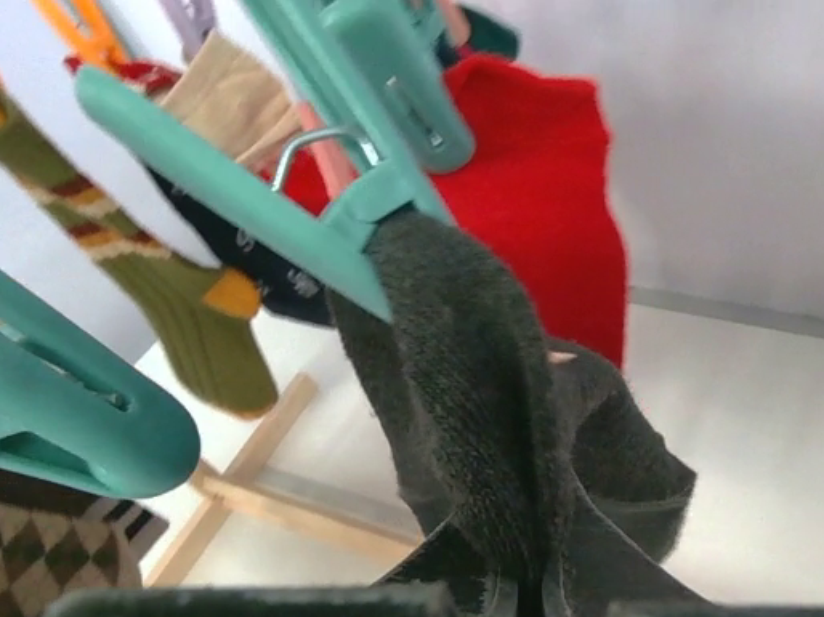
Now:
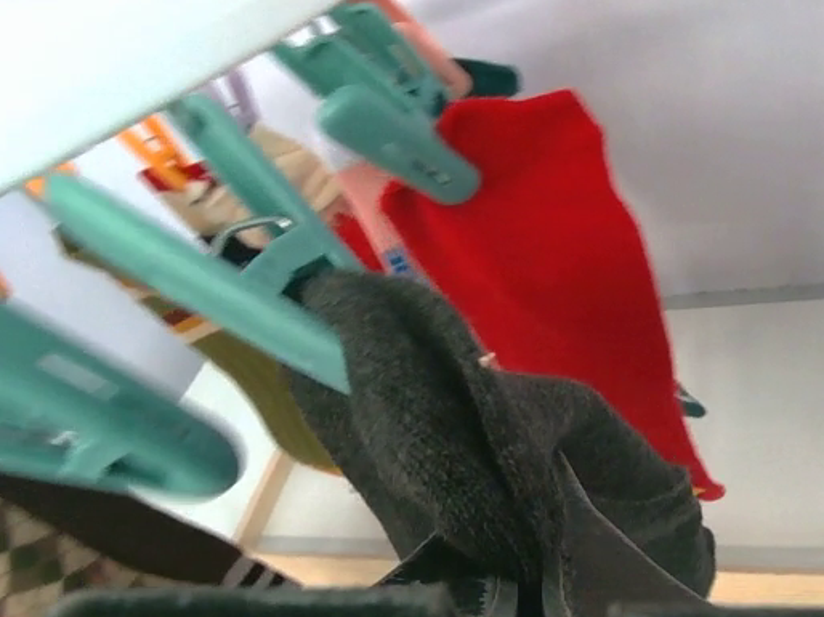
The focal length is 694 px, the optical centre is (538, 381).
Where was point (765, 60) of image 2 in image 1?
out of view
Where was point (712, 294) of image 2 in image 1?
[823, 323]
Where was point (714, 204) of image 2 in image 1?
out of view
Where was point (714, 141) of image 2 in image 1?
out of view
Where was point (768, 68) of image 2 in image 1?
out of view
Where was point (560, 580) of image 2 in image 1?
on the gripper
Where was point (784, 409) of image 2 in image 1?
out of view
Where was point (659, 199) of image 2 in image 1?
[799, 203]
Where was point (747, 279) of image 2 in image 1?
out of view
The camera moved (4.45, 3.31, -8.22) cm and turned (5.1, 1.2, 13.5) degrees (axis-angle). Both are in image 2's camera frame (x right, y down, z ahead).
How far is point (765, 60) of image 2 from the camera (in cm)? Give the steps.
Same point in image 1: out of view, so can't triangulate
Depth by eye: about 47.6 cm
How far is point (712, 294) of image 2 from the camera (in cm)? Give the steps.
Same point in image 1: (823, 323)
Lens distortion: small
Without the rotation = (823, 323) rotated by (-5.1, -1.2, -13.5) degrees = (790, 322)
Shift in x = 790 - 712 = 78 px
Pixels from centre = 790 - 538 = 252 px
Depth = (focal length * move right - pixels from centre * move ahead) / shift = (694 * 4.45 - 252 * (-8.22)) / 78 = (3088.3 - (-2071.44)) / 78 = 5159.74 / 78 = 66.2 cm
